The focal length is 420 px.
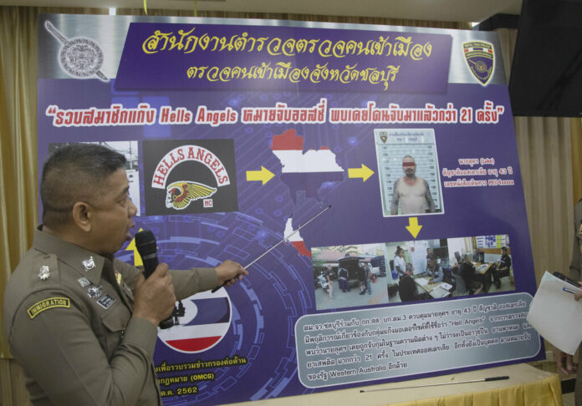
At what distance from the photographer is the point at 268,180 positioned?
2152 millimetres

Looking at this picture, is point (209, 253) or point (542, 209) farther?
point (542, 209)

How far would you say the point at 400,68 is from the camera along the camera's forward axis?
239cm

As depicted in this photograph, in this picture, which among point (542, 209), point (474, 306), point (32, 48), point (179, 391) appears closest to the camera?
point (179, 391)

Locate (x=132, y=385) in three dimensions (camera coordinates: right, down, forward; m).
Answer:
(-0.40, 0.46, 1.06)

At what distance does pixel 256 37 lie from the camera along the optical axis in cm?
221

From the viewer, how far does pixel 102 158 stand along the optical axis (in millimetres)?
1184

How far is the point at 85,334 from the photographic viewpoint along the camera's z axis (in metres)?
1.02

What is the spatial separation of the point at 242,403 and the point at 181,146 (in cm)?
127

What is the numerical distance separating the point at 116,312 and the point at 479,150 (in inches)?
83.5

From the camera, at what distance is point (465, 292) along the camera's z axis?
2.32 meters

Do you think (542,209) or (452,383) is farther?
(542,209)

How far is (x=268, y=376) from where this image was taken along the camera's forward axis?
2.04 m

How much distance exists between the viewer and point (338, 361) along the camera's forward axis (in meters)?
2.09

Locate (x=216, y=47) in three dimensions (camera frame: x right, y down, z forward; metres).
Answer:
(-0.38, -0.80, 2.17)

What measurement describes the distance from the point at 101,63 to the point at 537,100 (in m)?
2.64

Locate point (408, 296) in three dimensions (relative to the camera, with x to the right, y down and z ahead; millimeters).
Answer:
(623, 495, 2234)

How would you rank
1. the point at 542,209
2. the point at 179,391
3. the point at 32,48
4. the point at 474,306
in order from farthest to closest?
the point at 542,209 > the point at 32,48 > the point at 474,306 > the point at 179,391

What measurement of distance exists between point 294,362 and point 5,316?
4.41 ft

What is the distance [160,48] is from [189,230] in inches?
36.3

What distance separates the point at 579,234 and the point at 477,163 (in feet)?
2.31

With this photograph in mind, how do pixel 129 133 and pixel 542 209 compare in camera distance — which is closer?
pixel 129 133

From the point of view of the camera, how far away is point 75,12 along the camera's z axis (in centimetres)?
319
